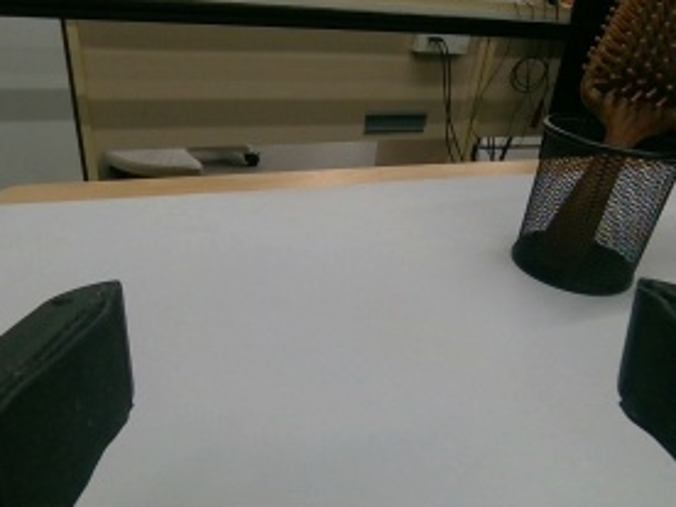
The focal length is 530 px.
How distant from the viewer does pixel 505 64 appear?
168.6 cm

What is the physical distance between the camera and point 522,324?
31.9 cm

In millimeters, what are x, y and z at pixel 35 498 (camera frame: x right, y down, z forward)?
(-37, 30, 62)

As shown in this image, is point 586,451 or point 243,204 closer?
point 586,451

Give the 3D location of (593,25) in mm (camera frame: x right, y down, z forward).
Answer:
(684, -610, 1464)

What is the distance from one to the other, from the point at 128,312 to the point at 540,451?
8.71 inches

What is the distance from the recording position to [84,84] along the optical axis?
50.60 inches

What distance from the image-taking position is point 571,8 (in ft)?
4.930

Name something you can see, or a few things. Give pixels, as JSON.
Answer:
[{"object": "mesh", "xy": [601, 206]}]

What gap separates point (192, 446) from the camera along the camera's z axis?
21.5 centimetres

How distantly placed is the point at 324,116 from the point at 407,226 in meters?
1.216

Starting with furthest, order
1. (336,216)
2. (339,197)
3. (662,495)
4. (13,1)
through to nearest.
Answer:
1. (13,1)
2. (339,197)
3. (336,216)
4. (662,495)

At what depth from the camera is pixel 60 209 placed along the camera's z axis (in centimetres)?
39.6

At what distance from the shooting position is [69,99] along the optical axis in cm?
126.3

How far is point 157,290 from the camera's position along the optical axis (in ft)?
1.033

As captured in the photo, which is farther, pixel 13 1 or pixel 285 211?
pixel 13 1

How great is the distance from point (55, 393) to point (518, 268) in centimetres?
35.5

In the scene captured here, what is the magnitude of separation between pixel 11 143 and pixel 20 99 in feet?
0.357
